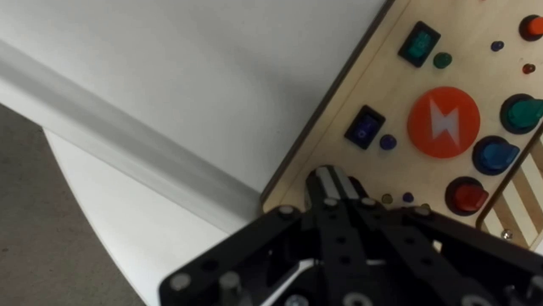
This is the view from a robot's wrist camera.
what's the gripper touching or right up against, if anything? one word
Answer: board
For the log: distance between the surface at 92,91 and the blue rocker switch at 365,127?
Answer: about 16.7 cm
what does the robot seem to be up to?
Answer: working a switch or button board
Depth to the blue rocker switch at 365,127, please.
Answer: about 17.1 cm
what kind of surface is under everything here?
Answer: a white tabletop
